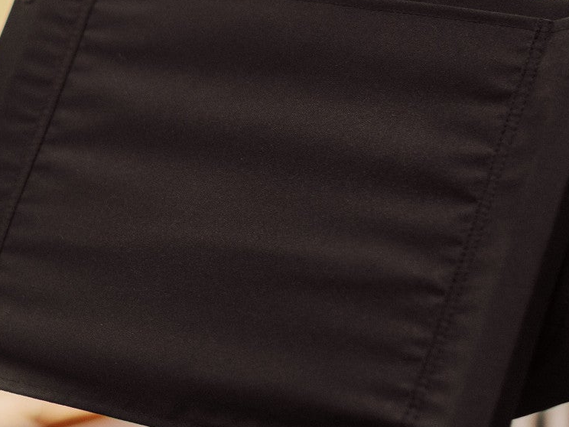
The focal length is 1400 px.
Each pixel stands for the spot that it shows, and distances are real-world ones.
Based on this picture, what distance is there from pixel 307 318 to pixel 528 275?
0.52ft

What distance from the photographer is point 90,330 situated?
1.01 meters

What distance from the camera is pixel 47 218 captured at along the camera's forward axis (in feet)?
3.47

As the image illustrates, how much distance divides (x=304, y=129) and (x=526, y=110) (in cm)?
16

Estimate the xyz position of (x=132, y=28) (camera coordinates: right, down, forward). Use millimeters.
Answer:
(-116, -142, 1069)

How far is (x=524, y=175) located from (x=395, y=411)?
17cm

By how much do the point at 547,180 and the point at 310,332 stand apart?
19 centimetres

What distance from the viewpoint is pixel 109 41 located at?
3.53 feet

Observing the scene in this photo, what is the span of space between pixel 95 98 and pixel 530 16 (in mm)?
340

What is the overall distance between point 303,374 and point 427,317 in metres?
0.09

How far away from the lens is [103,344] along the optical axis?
1.01m

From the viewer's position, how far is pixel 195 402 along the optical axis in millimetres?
976

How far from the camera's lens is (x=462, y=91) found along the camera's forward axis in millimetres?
946

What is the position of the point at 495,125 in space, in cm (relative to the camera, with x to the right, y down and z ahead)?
(14, -6, 94)

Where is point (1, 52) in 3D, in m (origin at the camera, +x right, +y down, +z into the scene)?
(-0.23, -0.13, 1.11)

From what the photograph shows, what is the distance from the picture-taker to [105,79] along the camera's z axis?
1.07 meters

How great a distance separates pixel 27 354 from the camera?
1040 mm

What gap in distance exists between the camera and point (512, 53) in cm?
94
